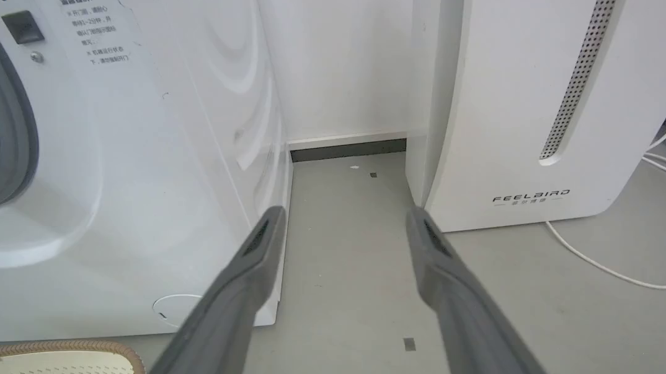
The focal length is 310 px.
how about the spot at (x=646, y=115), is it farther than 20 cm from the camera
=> Yep
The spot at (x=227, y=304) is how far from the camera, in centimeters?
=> ~7.3 cm
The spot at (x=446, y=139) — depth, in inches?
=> ~19.2 in
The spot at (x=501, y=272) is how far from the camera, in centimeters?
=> ~56.2 cm
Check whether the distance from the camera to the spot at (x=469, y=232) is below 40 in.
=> Yep
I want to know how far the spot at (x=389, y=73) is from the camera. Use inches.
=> ~29.8 in
